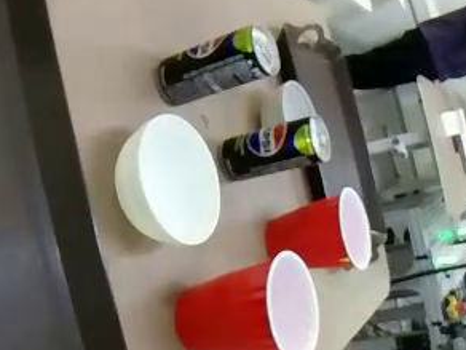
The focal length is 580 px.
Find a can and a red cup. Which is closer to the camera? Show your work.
Can: at (238, 58), depth ≈ 50.8 cm
Red cup: at (259, 310), depth ≈ 45.1 cm
Comparison: 45.1 < 50.8
Closer: red cup
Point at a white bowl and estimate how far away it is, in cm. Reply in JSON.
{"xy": [166, 175], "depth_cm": 47.1}
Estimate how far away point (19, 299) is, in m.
0.369
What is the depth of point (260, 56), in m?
0.510
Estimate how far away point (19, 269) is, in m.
0.373
